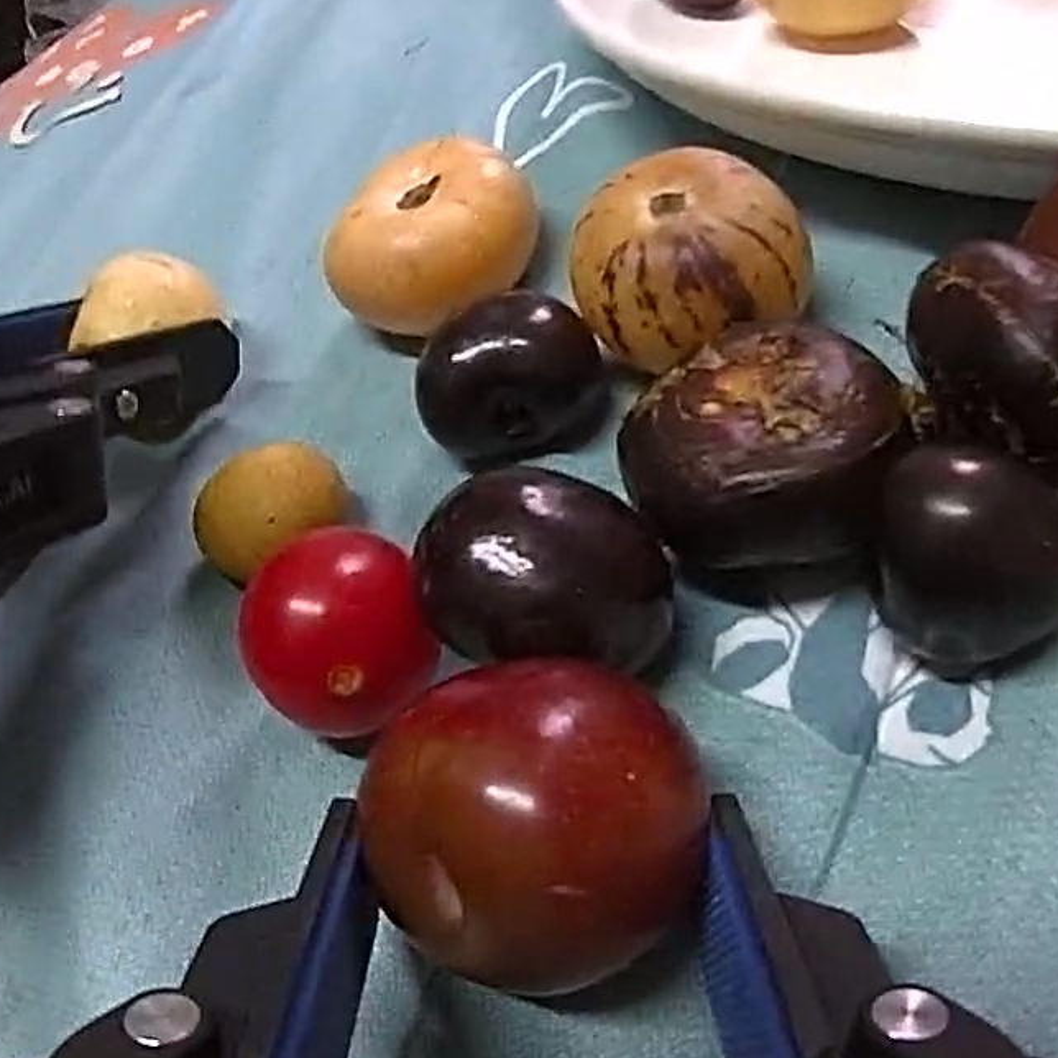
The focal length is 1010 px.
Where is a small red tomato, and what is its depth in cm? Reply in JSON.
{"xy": [337, 633], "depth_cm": 13.8}
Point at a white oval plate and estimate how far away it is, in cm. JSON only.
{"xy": [1032, 58], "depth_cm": 20.3}
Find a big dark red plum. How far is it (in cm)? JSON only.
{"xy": [534, 825], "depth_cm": 9.9}
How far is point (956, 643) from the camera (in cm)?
12.1
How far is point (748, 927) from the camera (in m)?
0.09
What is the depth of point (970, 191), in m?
0.17
